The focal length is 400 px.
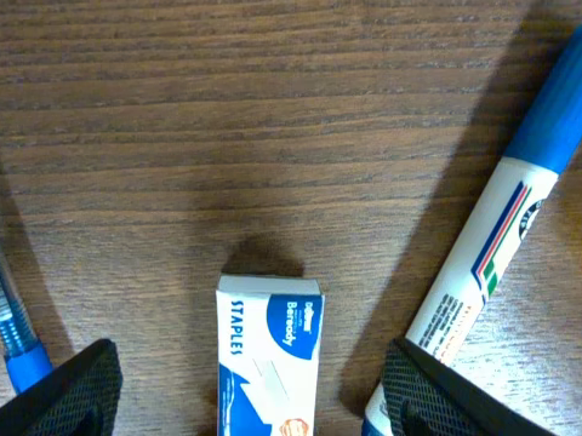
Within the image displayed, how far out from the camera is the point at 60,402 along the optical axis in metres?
0.063

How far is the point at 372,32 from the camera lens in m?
0.112

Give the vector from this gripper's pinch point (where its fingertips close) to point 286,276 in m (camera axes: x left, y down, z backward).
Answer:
(-0.008, -0.015, -0.032)

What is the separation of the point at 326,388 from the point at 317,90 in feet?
0.327

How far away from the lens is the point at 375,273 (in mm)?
130

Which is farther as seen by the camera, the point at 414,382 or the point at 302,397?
the point at 302,397

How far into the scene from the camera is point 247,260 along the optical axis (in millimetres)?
124

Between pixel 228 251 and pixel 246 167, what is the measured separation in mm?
27

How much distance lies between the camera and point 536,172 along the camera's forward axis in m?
0.112

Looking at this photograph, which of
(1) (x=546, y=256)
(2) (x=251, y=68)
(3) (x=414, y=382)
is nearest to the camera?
(3) (x=414, y=382)

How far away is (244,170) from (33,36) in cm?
6.8

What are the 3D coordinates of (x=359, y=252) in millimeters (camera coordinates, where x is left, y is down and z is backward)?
(-21, 11, -128)

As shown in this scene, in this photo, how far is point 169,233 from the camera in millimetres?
119

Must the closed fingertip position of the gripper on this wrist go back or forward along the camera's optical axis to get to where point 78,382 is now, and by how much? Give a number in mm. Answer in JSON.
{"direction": "back", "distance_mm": 25}

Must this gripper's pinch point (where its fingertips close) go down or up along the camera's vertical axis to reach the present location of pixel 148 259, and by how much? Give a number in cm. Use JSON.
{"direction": "up", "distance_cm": 2.1}

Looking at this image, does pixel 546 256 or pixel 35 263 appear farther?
pixel 546 256

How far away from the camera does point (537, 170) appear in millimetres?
112

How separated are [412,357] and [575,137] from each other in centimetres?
7.7

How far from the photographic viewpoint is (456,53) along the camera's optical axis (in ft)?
0.383

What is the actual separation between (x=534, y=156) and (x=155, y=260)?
11.3cm

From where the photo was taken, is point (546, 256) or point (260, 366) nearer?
point (260, 366)

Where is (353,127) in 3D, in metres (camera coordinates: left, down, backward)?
(-0.018, -0.027, -0.118)

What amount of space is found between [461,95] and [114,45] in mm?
100

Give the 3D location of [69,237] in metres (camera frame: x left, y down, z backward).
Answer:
(0.068, 0.006, -0.116)

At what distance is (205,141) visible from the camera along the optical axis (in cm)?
11.4

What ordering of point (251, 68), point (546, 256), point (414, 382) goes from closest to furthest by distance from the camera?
point (414, 382) < point (251, 68) < point (546, 256)

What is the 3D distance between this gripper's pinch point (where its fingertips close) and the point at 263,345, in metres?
0.018
